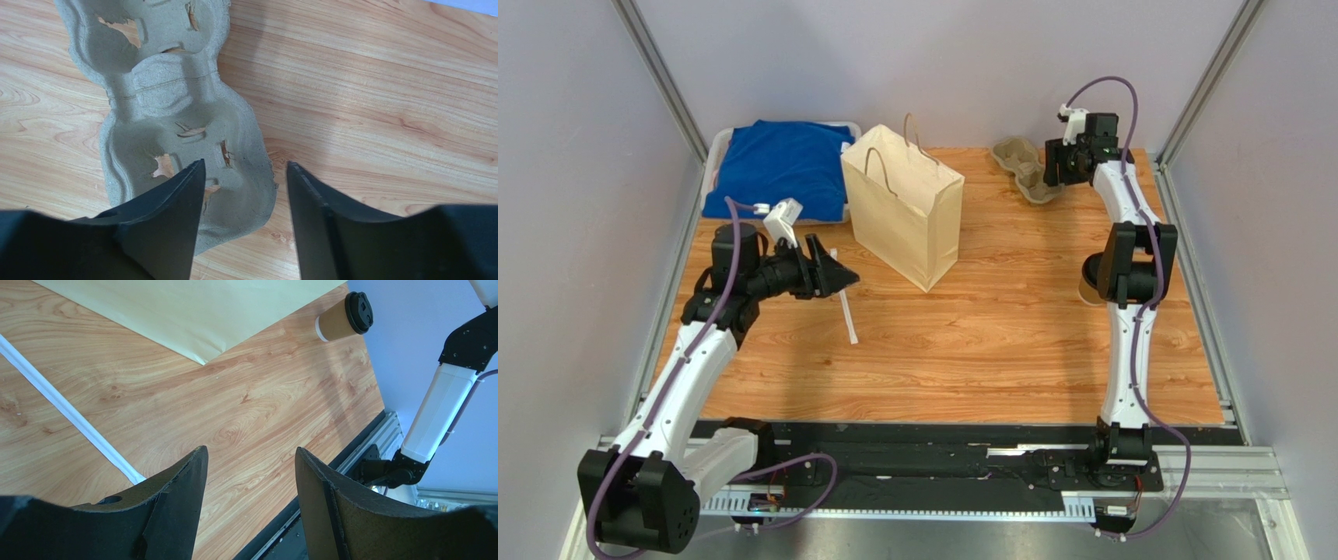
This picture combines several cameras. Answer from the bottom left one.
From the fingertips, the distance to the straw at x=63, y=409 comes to 22.6 centimetres.
